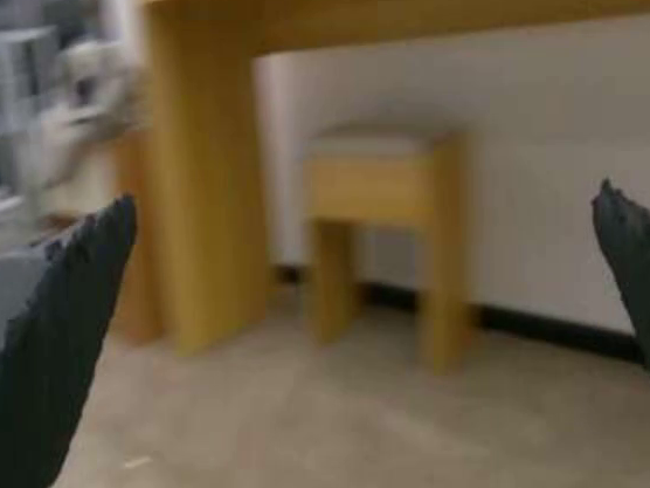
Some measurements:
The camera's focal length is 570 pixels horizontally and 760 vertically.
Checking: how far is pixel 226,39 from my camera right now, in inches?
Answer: 60.0 in from the camera.
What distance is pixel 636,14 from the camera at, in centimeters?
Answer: It's roughly 114.5 cm from the lens.
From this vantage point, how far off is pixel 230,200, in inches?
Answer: It's 62.1 in away.
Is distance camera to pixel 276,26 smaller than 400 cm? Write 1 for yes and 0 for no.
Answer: 1
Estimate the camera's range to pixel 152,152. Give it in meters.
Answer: Its depth is about 1.484 m.
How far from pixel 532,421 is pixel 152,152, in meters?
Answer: roughly 1.032 m
